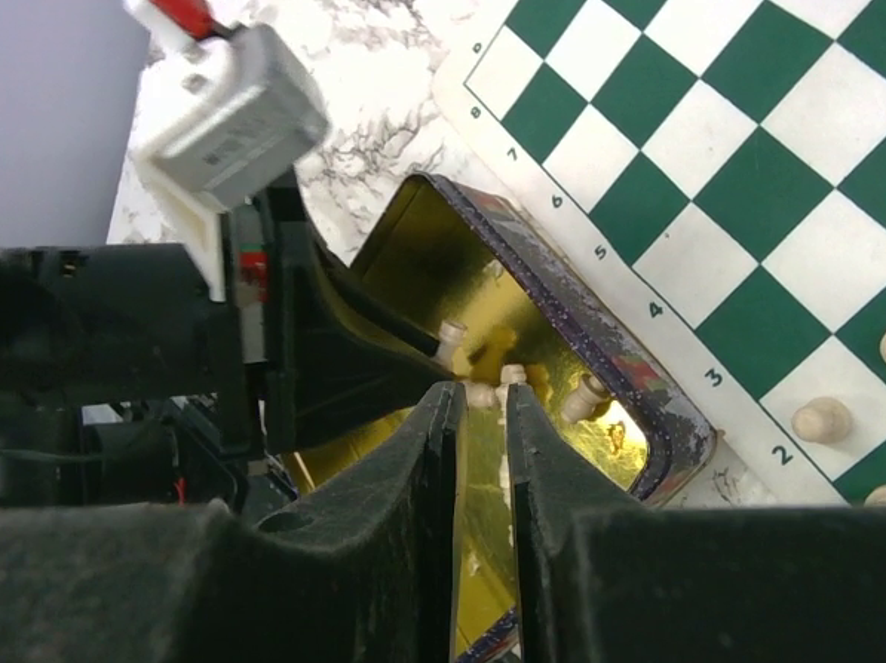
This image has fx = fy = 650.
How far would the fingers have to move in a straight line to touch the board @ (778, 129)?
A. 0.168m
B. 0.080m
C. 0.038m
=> A.
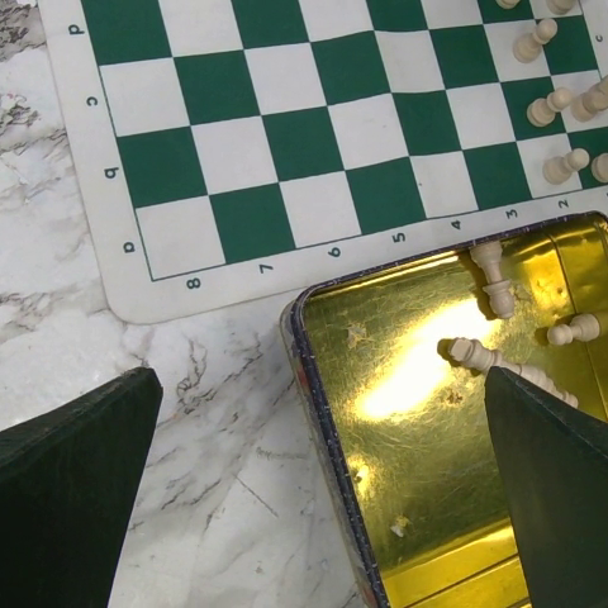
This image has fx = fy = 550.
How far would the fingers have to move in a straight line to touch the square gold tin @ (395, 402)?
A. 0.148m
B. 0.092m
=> A.
